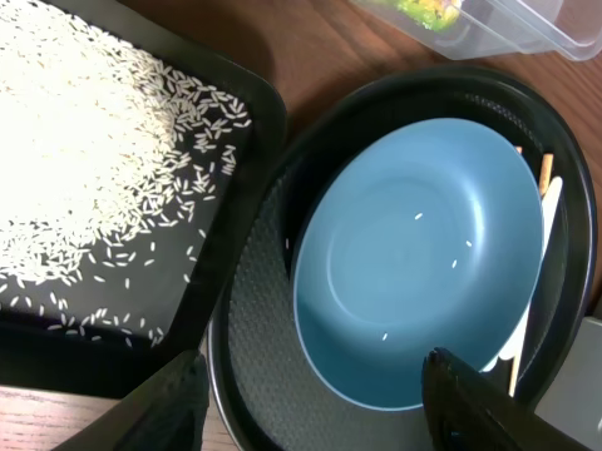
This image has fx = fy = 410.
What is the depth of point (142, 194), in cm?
23.2
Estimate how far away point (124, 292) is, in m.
0.241
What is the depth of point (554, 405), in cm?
41.9
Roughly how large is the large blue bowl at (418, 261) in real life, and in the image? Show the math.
Real size: about 20.6 cm
Edge pixels: (334, 389), (502, 137)
Size in pixels = sqrt((502 - 334)^2 + (389 - 137)^2) = 303 px
